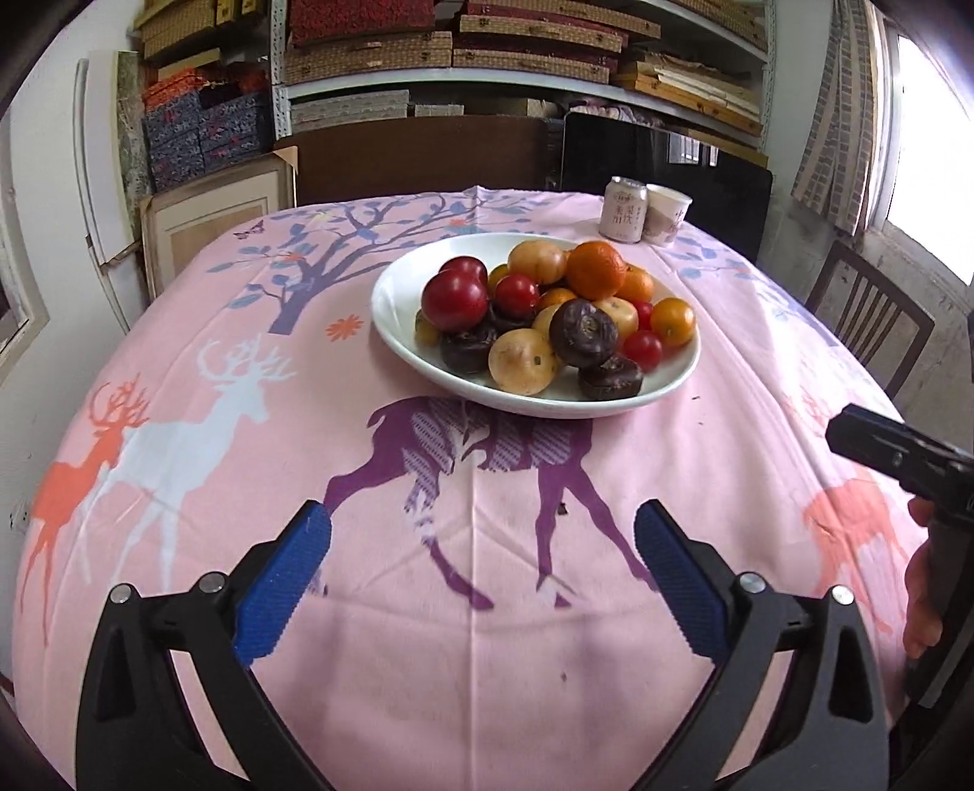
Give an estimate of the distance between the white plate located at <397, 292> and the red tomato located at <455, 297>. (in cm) 9.2 cm
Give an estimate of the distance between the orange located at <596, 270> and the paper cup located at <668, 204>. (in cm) 32.4 cm
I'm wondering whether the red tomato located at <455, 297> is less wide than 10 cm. yes
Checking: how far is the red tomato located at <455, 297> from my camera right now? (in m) 0.219 m
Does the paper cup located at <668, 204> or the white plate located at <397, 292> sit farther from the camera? the paper cup
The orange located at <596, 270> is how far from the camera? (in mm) 249 mm
